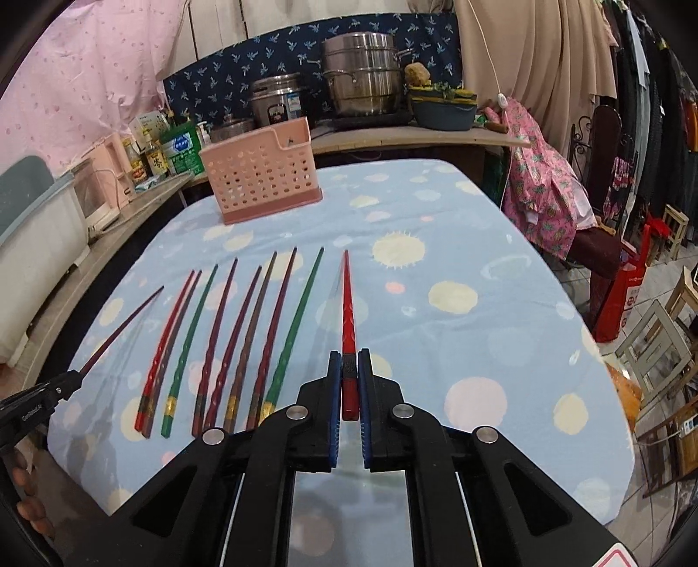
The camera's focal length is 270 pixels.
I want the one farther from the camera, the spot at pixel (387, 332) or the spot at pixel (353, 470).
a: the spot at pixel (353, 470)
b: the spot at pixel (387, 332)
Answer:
b: the spot at pixel (387, 332)
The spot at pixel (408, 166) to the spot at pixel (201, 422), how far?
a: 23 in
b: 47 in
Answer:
a: 23 in
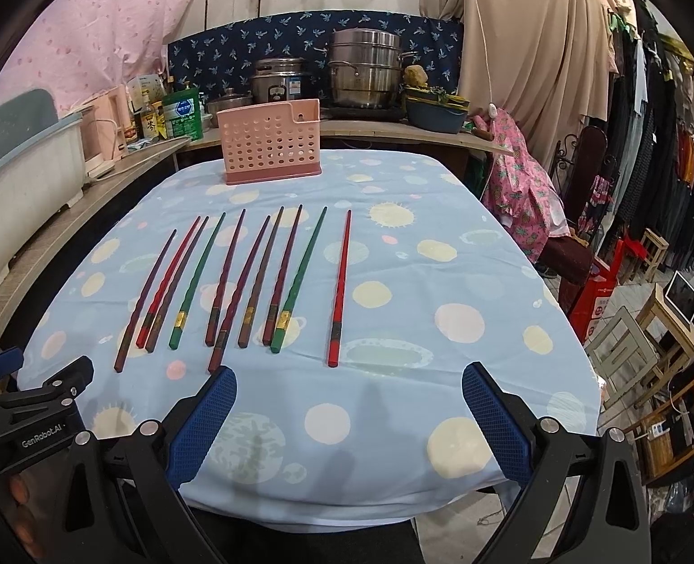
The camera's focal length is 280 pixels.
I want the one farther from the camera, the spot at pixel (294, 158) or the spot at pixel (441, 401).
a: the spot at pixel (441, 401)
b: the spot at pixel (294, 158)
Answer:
b: the spot at pixel (294, 158)
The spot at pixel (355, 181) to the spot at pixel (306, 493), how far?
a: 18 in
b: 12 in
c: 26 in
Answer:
a: 18 in
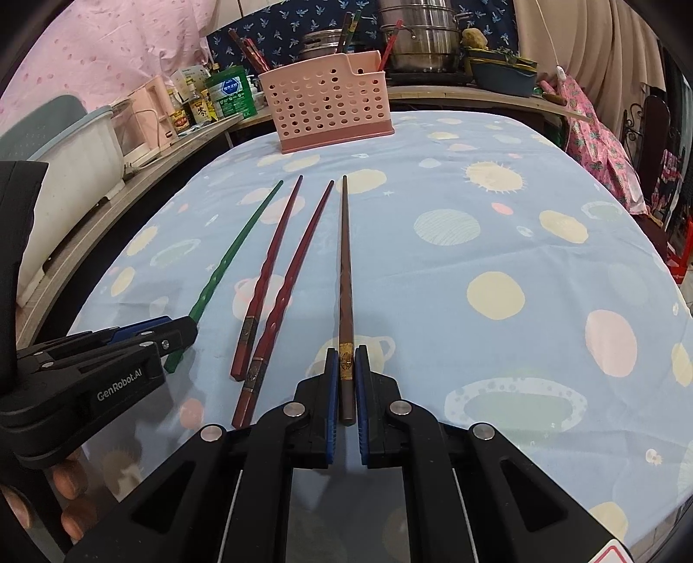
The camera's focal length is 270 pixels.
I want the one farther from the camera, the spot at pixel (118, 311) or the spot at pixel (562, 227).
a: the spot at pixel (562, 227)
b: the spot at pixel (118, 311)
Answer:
b: the spot at pixel (118, 311)
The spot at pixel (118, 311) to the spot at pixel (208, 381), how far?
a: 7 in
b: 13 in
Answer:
a: 7 in
